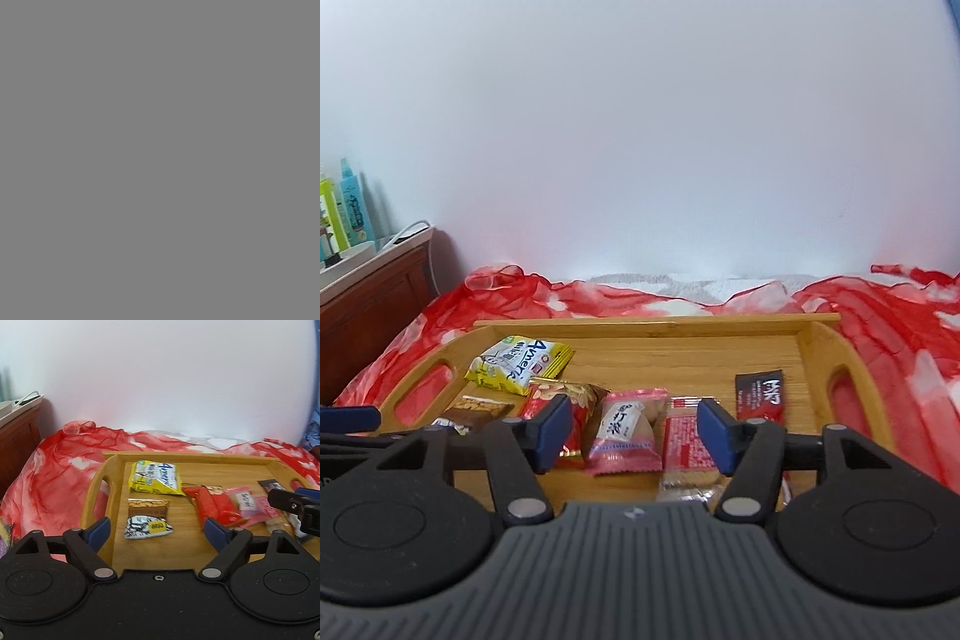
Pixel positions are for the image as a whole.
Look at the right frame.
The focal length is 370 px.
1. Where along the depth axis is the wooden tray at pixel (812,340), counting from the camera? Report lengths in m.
0.283 m
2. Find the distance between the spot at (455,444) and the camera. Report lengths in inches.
3.2 in
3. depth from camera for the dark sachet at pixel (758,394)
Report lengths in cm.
24.0 cm
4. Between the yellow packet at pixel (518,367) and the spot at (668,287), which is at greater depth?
the spot at (668,287)
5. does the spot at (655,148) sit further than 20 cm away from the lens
yes
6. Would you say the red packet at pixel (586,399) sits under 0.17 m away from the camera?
no
